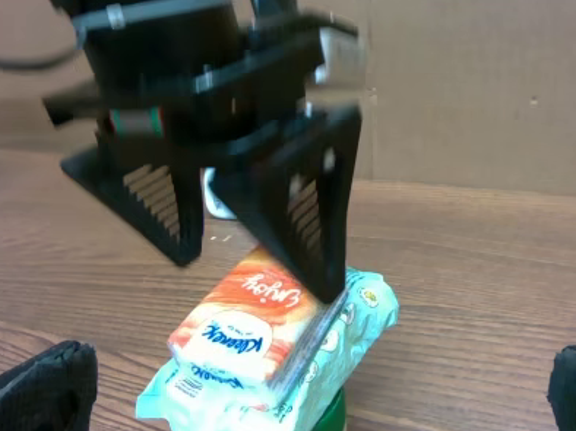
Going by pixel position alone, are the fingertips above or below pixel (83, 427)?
above
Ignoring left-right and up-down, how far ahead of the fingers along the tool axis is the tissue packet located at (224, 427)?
2.1 inches
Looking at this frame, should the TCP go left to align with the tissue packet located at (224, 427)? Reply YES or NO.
YES
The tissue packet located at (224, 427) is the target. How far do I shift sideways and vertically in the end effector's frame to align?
1.5 inches left, 3.2 inches down
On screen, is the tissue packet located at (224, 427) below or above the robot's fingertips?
below
